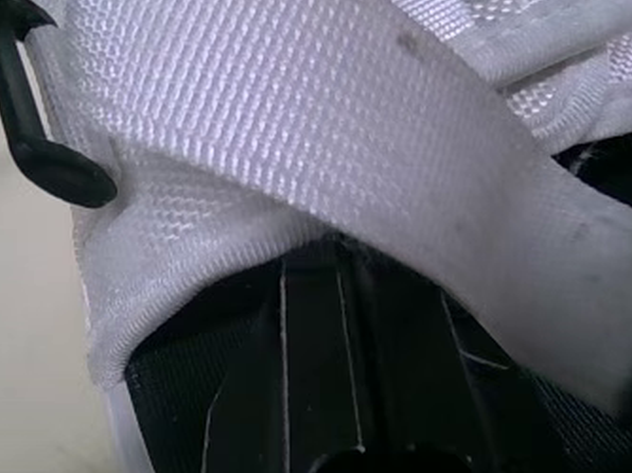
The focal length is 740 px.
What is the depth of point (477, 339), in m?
0.08
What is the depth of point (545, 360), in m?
0.08
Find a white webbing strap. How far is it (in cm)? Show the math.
Pixel: (237, 59)
Opposite edges: (312, 216), (417, 26)
Size in pixels = sqrt((417 - 312)^2 + (216 - 26)^2) = 217 px
True size ≈ 2.1 cm
Distance from the camera = focal length * true size / size in pixels = 740 * 2.1 / 217 = 7.2 cm
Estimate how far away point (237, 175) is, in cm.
7.2
